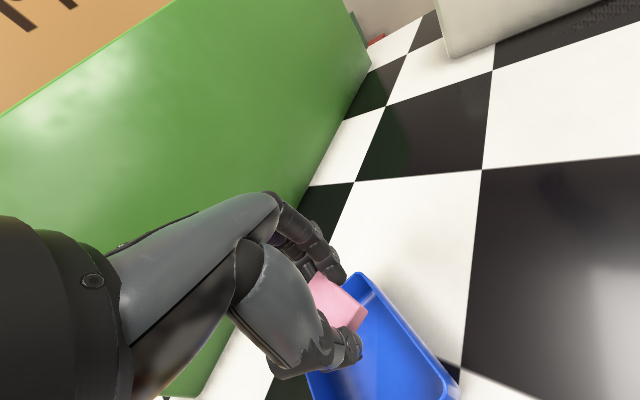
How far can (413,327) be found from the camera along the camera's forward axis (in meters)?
0.244

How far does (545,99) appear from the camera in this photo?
0.312 metres

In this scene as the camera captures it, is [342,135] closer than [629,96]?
No

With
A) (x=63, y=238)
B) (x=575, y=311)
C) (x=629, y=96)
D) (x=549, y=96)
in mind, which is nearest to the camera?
(x=63, y=238)

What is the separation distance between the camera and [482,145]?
32.7 centimetres

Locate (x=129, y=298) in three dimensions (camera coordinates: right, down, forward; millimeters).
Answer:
(-42, 22, 50)

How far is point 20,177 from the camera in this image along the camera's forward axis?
238mm

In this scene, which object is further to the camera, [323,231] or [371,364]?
[323,231]

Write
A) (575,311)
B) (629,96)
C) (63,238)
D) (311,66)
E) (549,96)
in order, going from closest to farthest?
(63,238) < (575,311) < (629,96) < (549,96) < (311,66)

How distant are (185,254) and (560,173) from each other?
35.4 centimetres

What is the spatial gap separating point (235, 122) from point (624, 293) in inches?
19.52

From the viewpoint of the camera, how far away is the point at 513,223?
24.7 cm

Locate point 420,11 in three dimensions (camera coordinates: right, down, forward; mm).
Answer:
(603, -1131, 1374)

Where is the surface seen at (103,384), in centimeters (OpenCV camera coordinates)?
(-3.8, 3.2, 4.0)

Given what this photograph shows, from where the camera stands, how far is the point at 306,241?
16.5 centimetres

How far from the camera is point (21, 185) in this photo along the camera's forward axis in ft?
0.781

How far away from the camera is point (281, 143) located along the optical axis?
480mm

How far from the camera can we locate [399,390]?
0.714 feet

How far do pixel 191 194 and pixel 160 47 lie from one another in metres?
0.214

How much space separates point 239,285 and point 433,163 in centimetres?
36.0

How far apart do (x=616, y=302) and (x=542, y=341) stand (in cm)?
6.0

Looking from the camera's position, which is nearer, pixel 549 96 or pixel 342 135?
pixel 549 96

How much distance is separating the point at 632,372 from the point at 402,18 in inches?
71.68
